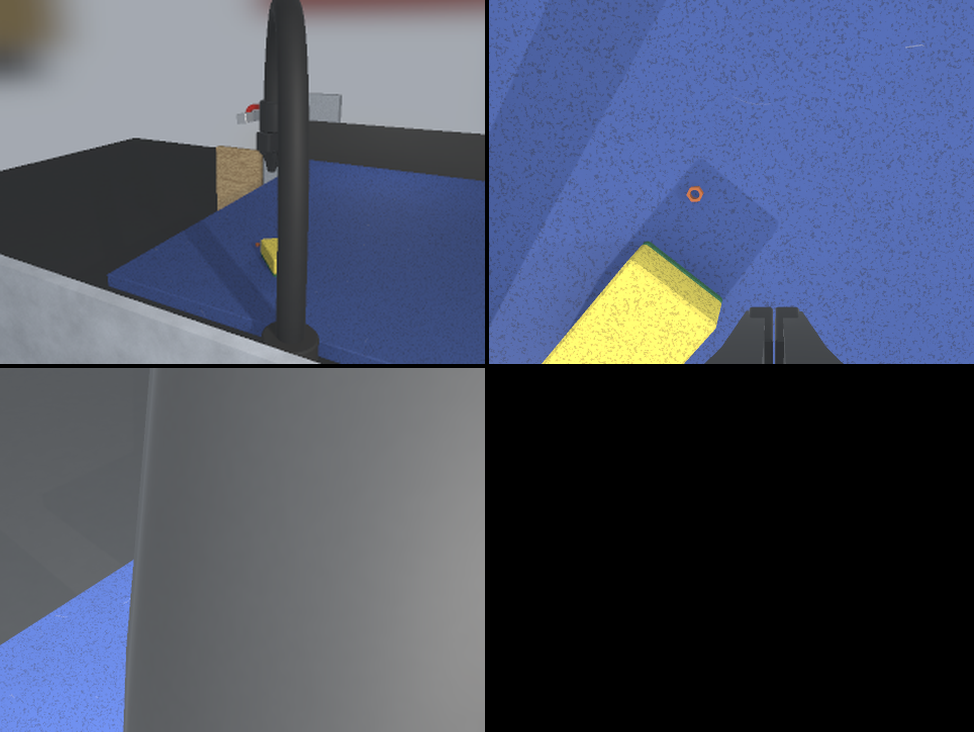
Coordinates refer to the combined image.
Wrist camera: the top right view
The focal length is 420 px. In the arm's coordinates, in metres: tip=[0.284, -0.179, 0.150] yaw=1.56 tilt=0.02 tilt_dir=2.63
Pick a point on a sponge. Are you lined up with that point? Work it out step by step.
Sponge: pixel (642, 316)
Going straight down, the gripper lands at: (771, 195)
Offset right in the picture ≈ -0.081 m
Offset up in the picture ≈ -0.069 m
Picture right, in the arm's axes = (cos(yaw), sin(yaw)) = (cos(1.56), sin(1.56)) = (0.011, 1.000)
Picture up, in the arm's axes = (-sin(yaw), cos(yaw)) = (-1.000, 0.011)
Move = offset right * picture right + offset up * picture up = -0.081 * (0.011, 1.000) + (-0.069) * (-1.000, 0.011) = (0.068, -0.082) m
New position = tip + move = (0.284, -0.179) + (0.068, -0.082) = (0.352, -0.261) m
Distance to move = sqrt(0.068^2 + (-0.082)^2) = 0.107 m
Lined up (within 0.02 m)? 0.107 >= 0.02, so no
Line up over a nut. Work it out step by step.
Nut: pixel (695, 198)
Going straight down, the gripper lands at: (771, 195)
Offset right in the picture ≈ -0.052 m
Offset up in the picture ≈ -0.002 m
Picture right, in the arm's axes = (cos(yaw), sin(yaw)) = (cos(1.56), sin(1.56)) = (0.011, 1.000)
Picture up, in the arm's axes = (-sin(yaw), cos(yaw)) = (-1.000, 0.011)
Move = offset right * picture right + offset up * picture up = -0.052 * (0.011, 1.000) + (-0.002) * (-1.000, 0.011) = (0.001, -0.052) m
New position = tip + move = (0.284, -0.179) + (0.001, -0.052) = (0.285, -0.231) m
Distance to move = sqrt(0.001^2 + (-0.052)^2) = 0.052 m
Already lined up (within 0.02 m)? 0.052 >= 0.02, so no
